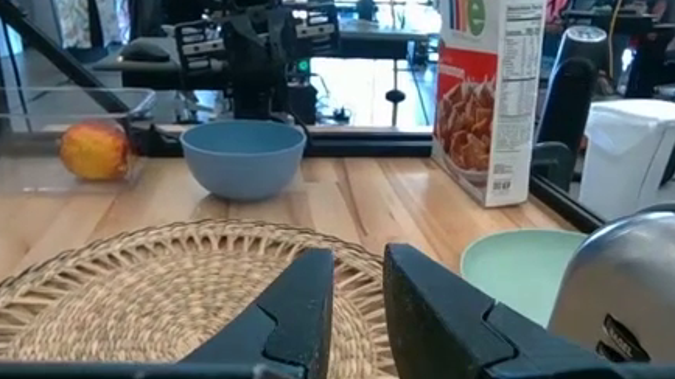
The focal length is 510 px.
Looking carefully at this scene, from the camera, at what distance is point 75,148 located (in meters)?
0.59

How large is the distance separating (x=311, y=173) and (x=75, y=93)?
35.1cm

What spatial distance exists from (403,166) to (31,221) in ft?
1.59

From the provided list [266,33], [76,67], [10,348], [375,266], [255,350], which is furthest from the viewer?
[76,67]

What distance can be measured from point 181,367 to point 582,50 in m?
1.81

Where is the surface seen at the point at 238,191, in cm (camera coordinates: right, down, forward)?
(-11.4, 0.2, 57.3)

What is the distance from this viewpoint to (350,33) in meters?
1.30

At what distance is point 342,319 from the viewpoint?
1.283 feet

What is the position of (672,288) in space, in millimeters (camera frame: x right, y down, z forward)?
(88, 26, 137)

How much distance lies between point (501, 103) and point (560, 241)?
6.56 inches

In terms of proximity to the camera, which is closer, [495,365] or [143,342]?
[495,365]

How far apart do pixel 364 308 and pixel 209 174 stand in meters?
0.26

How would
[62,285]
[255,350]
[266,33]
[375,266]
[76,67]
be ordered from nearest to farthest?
1. [255,350]
2. [62,285]
3. [375,266]
4. [266,33]
5. [76,67]

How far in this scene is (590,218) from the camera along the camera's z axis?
0.56m

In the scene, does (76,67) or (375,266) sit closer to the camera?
(375,266)

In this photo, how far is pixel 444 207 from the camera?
1.992ft

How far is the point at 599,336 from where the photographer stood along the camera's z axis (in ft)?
0.54

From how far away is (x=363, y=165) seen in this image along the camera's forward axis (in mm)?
735

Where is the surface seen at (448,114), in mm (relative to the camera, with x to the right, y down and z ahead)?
(152, -104, 698)

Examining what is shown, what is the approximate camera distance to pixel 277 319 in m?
0.07

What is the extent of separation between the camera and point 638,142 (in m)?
2.54

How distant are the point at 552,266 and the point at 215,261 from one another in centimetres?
31.5
